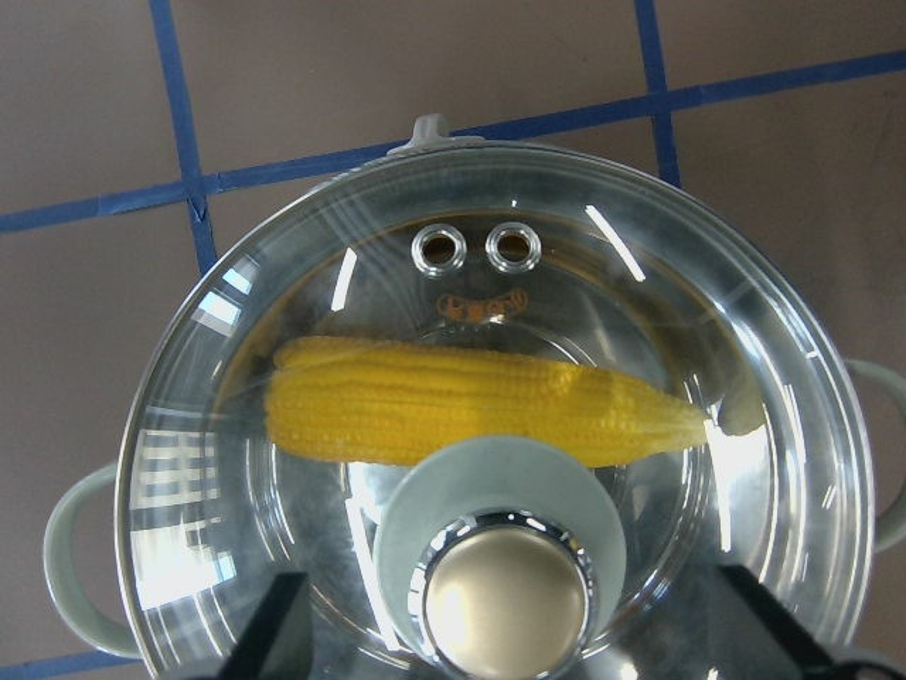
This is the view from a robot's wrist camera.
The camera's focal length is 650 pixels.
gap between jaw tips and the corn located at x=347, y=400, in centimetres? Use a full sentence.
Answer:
The distance separating the corn located at x=347, y=400 from the fingertips is 11.1cm.
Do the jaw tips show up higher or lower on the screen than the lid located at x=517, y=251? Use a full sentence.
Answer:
In the image, the jaw tips appear lower than the lid located at x=517, y=251.
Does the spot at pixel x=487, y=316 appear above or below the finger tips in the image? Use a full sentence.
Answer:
The spot at pixel x=487, y=316 appears above the finger tips in the image.
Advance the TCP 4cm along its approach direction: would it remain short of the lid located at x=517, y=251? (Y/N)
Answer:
Y
